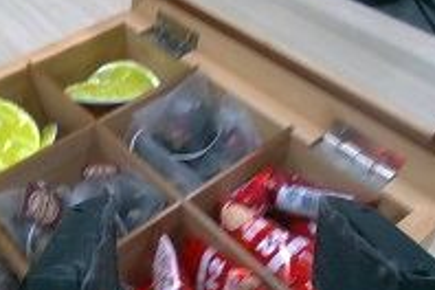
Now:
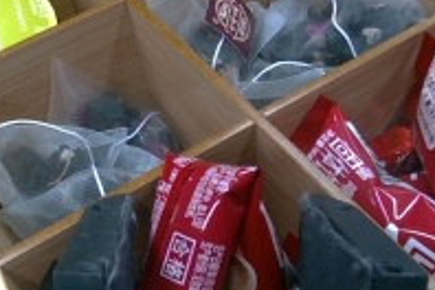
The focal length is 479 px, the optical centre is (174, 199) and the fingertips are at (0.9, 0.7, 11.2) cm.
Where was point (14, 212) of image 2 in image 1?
out of view
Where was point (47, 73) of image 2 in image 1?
out of view
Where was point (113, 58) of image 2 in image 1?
out of view
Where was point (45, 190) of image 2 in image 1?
out of view
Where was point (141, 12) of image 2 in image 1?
out of view
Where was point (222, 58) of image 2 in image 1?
[35, 237]
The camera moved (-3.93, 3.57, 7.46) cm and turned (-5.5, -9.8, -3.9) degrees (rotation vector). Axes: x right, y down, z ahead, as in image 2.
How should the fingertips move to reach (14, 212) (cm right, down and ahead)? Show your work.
Match in image 1: out of view, so can't triangulate
Estimated depth ~ 13.0 cm
Right of the camera = (x - centre x) * depth / focal length = (14 - 174) * 13.0 / 479 = -4.3 cm
Down from the camera = (y - centre y) * depth / focal length = (212 - 199) * 13.0 / 479 = 0.4 cm
Offset = (right, down, depth) - fingertips = (-4.3, 0.4, 13.0) - (0.9, 0.7, 11.2) = (-5.2, -0.3, 1.8) cm
If I closed now, would that point be between the fingertips? no
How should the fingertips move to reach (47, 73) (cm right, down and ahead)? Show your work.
Match in image 1: out of view, so can't triangulate
Estimated depth ~ 15.4 cm
Right of the camera = (x - centre x) * depth / focal length = (47 - 174) * 15.4 / 479 = -4.1 cm
Down from the camera = (y - centre y) * depth / focal length = (73 - 199) * 15.4 / 479 = -4.1 cm
Offset = (right, down, depth) - fingertips = (-4.1, -4.1, 15.4) - (0.9, 0.7, 11.2) = (-5.0, -4.8, 4.2) cm
If I closed now, would that point be between the fingertips? no
